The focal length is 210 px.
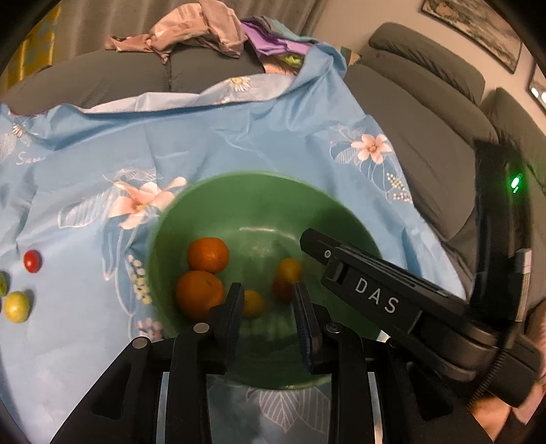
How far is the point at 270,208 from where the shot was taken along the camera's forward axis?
24.5cm

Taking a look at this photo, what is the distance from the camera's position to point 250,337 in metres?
0.181

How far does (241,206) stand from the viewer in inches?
9.10

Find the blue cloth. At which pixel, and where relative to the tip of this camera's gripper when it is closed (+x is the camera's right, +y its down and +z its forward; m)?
(238,143), offset (-0.065, -0.213, 0.254)

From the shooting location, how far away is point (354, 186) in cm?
44.3

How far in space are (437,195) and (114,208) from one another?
0.744m

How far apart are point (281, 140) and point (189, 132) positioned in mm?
212

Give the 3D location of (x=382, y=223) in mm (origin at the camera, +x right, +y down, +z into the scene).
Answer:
(220, -22, 380)

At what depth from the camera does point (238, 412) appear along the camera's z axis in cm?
13.0

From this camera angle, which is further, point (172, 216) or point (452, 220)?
point (452, 220)

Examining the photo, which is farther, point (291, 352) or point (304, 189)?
point (304, 189)

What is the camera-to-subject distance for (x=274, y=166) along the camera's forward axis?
37.9cm

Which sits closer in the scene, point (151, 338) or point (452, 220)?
point (151, 338)

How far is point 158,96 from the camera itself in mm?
344

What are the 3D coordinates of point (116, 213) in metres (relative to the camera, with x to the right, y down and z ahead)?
(-0.171, -0.023, 0.185)

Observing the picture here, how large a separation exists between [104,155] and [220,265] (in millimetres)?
313

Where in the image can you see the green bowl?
(262, 191)

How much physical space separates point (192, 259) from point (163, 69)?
48.0cm

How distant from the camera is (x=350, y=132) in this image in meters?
0.524
